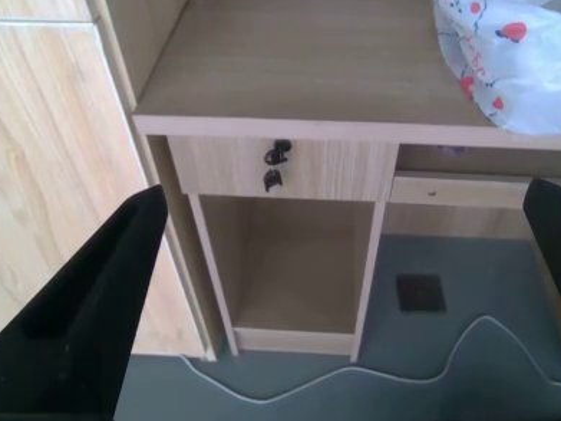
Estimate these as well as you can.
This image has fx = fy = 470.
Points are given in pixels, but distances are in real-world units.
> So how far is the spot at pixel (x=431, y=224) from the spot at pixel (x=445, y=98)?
70 centimetres
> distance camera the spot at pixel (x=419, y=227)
123 centimetres
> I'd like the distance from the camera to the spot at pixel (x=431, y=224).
122 centimetres
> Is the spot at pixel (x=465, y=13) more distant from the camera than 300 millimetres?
yes
